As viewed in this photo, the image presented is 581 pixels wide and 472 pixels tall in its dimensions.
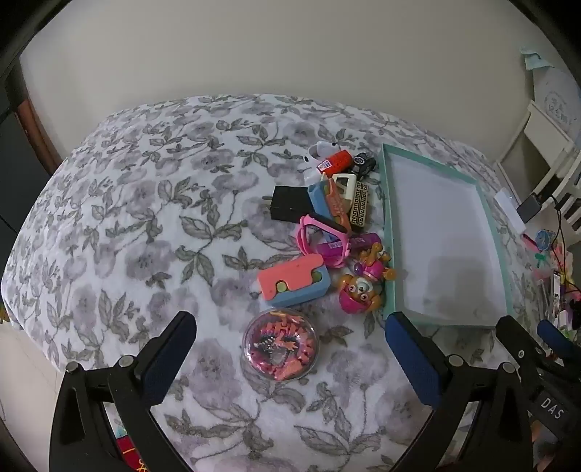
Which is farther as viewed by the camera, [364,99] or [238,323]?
[364,99]

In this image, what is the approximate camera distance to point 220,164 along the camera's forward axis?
372 mm

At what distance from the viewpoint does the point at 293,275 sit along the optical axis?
0.227 m

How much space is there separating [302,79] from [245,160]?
26.0 cm

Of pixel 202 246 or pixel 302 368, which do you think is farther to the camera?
pixel 202 246

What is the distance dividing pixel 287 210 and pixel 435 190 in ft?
1.045

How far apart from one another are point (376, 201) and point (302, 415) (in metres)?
0.319

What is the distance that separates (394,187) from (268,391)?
37.1cm

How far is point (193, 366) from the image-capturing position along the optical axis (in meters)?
0.214

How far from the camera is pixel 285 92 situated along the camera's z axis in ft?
1.447

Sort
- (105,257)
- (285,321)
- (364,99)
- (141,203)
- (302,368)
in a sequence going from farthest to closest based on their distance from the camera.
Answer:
(364,99) > (141,203) > (105,257) > (285,321) > (302,368)

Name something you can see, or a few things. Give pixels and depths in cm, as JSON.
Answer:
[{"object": "floral blanket", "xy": [146, 218], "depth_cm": 31.0}]

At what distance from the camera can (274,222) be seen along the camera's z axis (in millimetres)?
313

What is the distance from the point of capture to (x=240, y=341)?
23.3 cm

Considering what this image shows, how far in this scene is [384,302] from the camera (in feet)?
0.771

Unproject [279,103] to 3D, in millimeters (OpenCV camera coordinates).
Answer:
(-24, -360, 467)

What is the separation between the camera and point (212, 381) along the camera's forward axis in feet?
0.680

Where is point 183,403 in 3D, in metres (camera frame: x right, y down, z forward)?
(-0.121, 0.176, 0.189)
